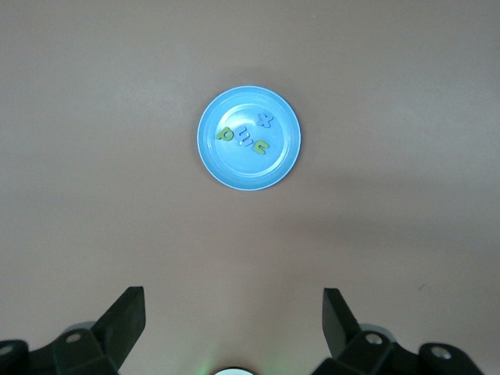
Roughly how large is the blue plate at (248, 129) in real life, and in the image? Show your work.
Actual size ~ 19.8 cm
Edge pixels: (249, 86), (249, 190)
Size in the image = 190 - 86 = 104 px
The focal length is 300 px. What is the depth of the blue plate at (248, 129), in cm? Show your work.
Depth = focal length * actual size / size in the image = 300 * 19.8 / 104 = 57.1 cm
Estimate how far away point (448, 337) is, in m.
0.67
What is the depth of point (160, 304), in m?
0.67
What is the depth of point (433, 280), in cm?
64.7
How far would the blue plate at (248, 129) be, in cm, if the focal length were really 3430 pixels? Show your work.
Depth = focal length * actual size / size in the image = 3430 * 19.8 / 104 = 653.0 cm
